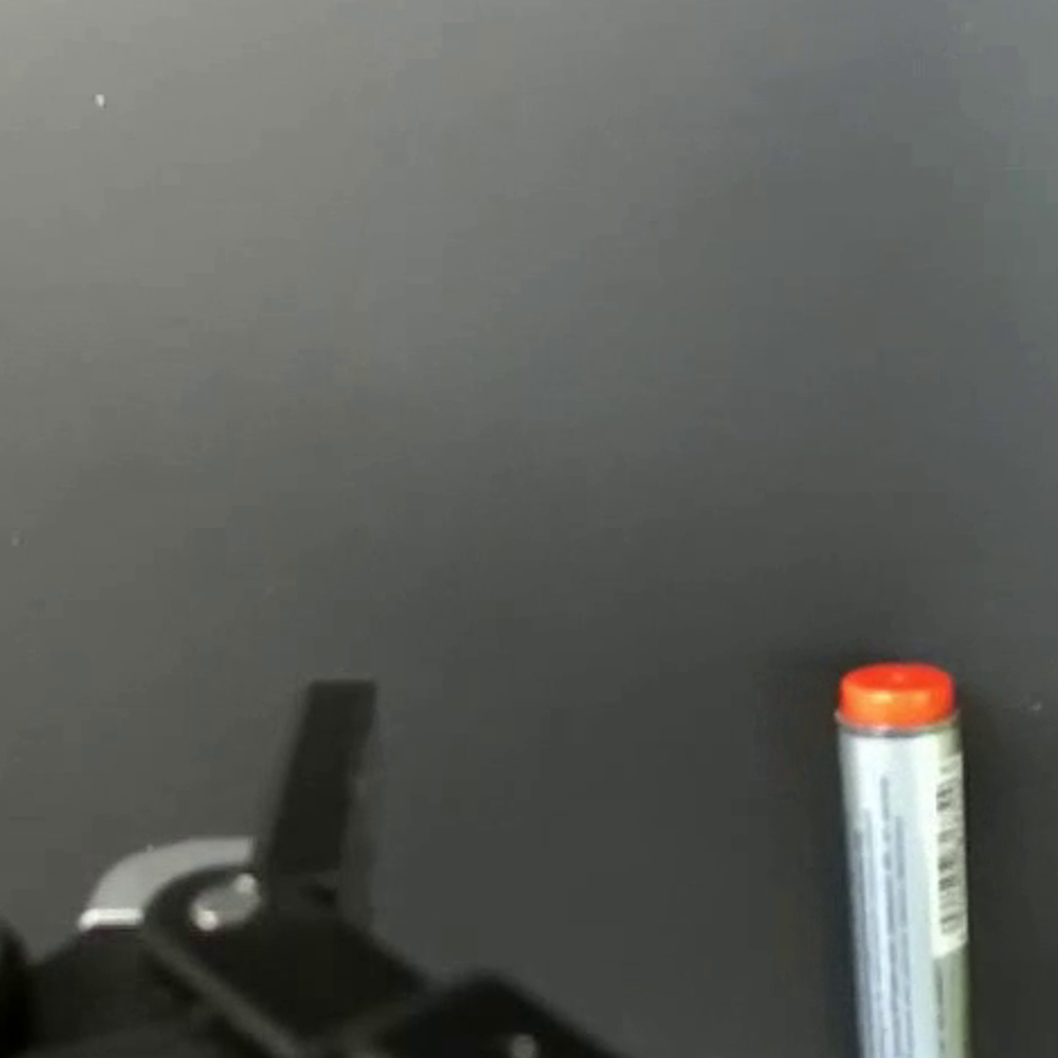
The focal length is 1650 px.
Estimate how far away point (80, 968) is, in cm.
11.7
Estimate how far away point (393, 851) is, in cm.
29.0
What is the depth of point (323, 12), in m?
0.262
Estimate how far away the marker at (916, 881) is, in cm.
25.8
